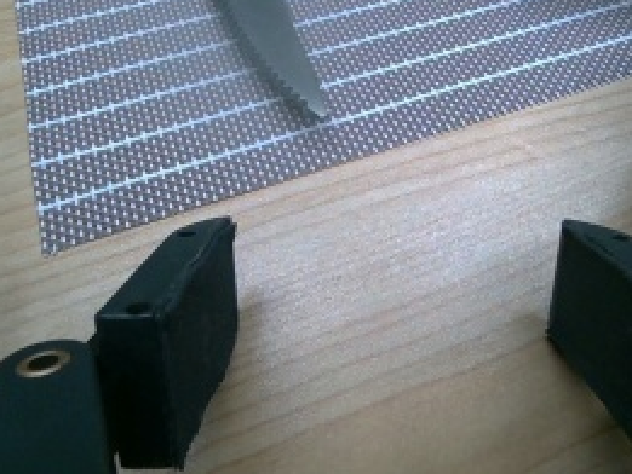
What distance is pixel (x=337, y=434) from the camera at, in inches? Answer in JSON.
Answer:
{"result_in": 3.7}
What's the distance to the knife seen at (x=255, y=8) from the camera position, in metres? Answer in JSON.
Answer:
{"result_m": 0.143}
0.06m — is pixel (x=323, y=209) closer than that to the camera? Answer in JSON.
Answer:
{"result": false}
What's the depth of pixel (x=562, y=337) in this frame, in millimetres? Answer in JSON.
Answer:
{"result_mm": 97}
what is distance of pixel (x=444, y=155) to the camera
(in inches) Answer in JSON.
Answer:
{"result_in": 4.9}
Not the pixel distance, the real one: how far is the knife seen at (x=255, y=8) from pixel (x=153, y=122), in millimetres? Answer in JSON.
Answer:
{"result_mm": 43}
